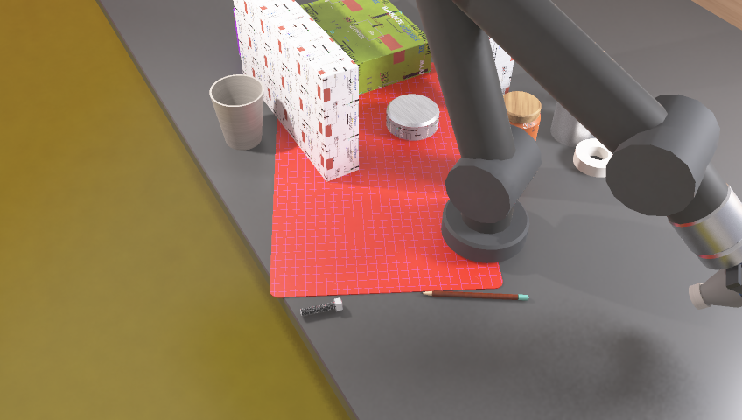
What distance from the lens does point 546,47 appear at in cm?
76.5

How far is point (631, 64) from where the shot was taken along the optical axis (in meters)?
1.35

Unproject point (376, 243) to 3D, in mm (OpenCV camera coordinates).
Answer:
(8, 47, 1031)

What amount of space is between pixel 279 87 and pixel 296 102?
6.1cm

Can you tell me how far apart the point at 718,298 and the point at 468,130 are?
1.145 ft

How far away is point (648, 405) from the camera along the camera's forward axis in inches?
33.91

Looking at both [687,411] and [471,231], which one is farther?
[471,231]

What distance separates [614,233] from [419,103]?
0.37m

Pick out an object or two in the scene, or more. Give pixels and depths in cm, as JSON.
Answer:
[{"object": "can", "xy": [412, 117], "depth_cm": 117.3}, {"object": "cup", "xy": [239, 118], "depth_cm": 111.3}]

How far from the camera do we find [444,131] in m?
1.20

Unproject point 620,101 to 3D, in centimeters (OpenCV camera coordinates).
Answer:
(25.5, -11.0, 76.0)

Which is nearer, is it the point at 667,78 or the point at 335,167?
the point at 335,167

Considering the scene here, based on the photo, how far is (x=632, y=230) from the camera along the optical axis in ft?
3.47

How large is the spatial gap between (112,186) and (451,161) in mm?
1403

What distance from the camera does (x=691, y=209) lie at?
2.565ft

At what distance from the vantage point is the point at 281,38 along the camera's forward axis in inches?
42.11

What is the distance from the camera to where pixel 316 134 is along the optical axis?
3.549ft
